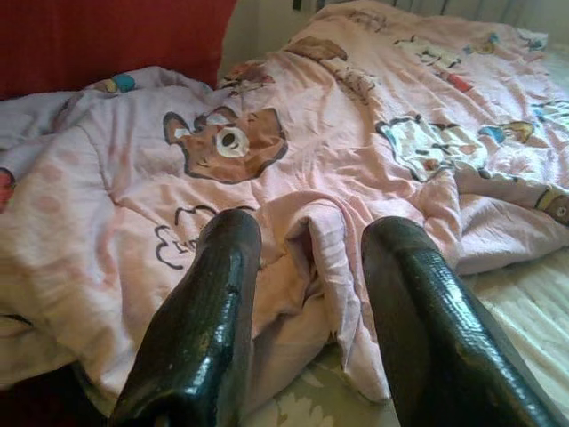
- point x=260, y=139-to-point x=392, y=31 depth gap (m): 0.520
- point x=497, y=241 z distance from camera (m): 0.428
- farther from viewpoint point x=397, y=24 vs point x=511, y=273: point x=397, y=24
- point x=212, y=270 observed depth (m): 0.068
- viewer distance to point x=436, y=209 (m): 0.417
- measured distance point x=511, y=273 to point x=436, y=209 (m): 0.136
